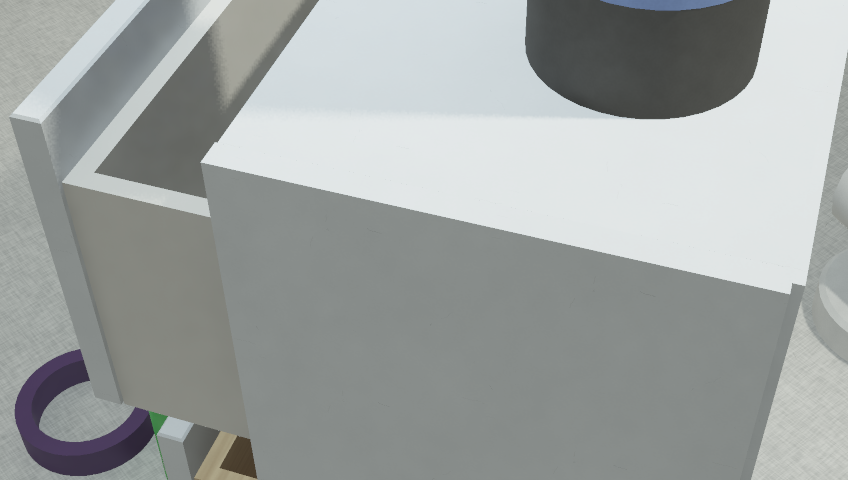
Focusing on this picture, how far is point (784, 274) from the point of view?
0.34 meters

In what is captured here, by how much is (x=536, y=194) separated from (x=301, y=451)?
0.513 ft

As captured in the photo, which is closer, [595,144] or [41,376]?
[595,144]

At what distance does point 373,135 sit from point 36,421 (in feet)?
2.03

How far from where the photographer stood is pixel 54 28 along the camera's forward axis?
129.3 centimetres

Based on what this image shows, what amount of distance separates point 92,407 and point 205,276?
536 millimetres

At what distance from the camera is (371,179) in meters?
0.37

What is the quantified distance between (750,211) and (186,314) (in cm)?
20.9

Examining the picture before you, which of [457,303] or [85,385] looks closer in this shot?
[457,303]

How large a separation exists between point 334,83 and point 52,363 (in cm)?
60.3

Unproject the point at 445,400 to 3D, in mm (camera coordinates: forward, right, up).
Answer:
(419, 7, -53)

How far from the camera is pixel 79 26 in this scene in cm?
129.5

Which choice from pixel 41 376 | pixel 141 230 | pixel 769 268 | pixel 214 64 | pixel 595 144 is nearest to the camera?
pixel 769 268

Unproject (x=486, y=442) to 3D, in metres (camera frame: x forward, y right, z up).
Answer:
(0.427, 0.021, -0.068)

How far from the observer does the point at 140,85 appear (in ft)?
1.56

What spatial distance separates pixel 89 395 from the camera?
949 mm

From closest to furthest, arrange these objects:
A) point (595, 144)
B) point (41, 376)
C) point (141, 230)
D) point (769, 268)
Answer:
point (769, 268) → point (595, 144) → point (141, 230) → point (41, 376)

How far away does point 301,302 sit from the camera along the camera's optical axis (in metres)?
0.41

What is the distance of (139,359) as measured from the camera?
19.46 inches

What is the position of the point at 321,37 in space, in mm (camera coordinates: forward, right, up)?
(426, -34, 68)

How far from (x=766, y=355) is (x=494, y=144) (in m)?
0.10

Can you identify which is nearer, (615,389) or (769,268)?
(769,268)

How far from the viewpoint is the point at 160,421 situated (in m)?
0.82
